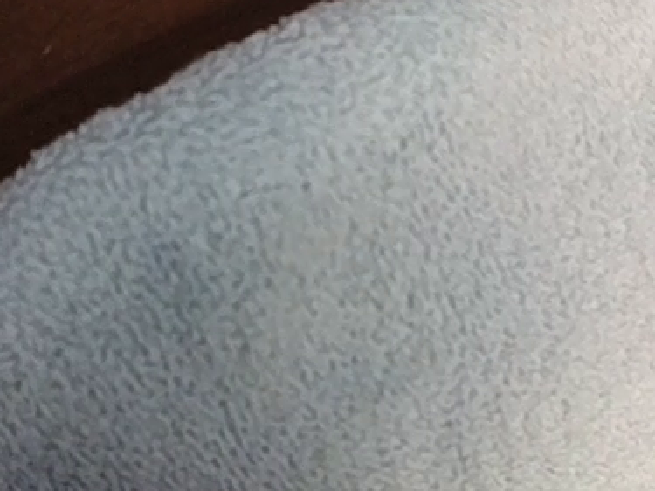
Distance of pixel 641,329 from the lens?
Around 100 mm.
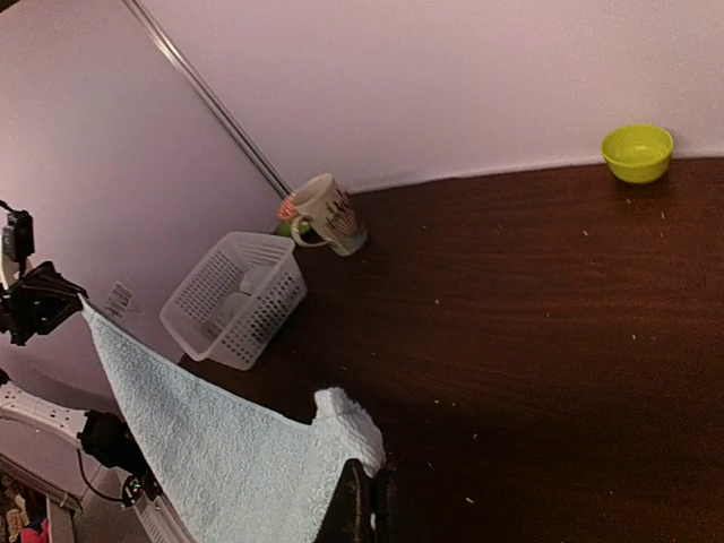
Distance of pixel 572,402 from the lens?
Around 324 mm.
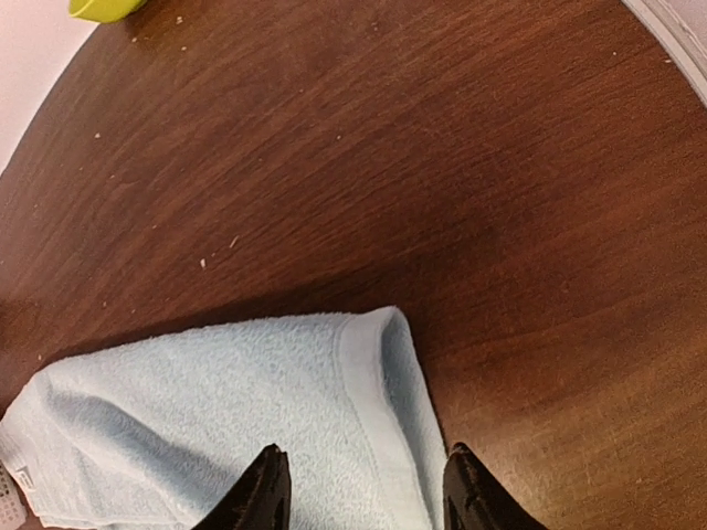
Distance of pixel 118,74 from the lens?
Around 237 mm.
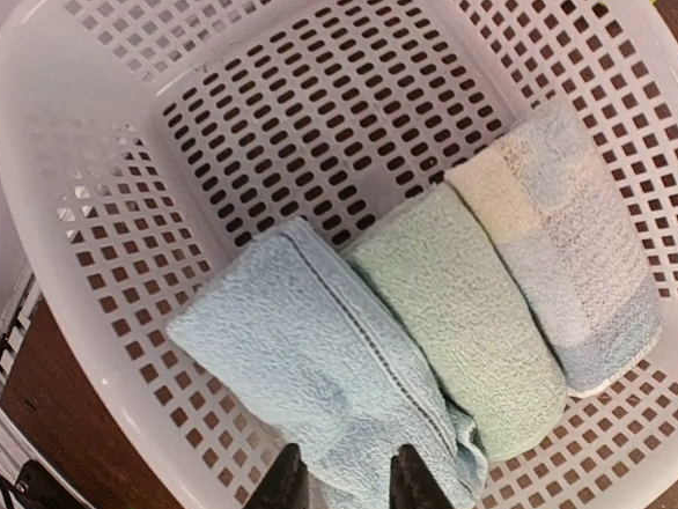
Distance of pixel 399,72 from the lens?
Around 214 mm.
